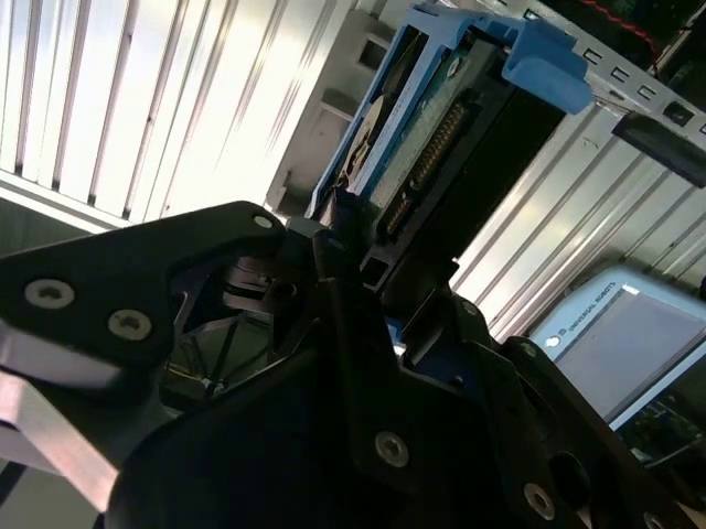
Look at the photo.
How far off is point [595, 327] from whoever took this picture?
It's 55.2 cm away.
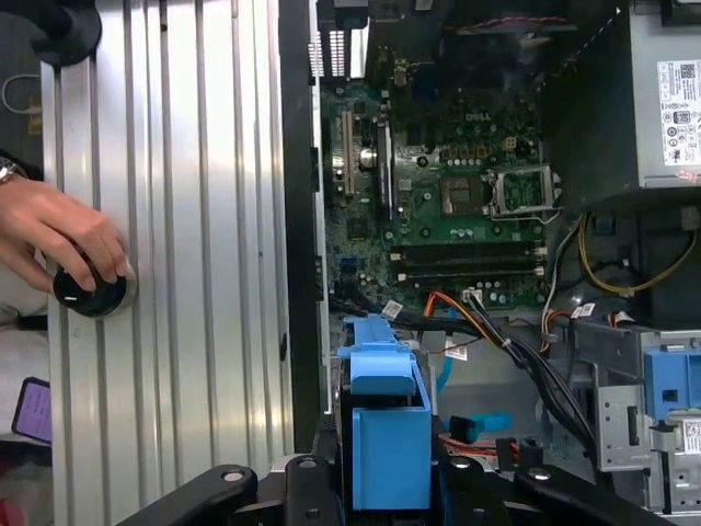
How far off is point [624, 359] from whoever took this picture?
It's 33.0 cm away.
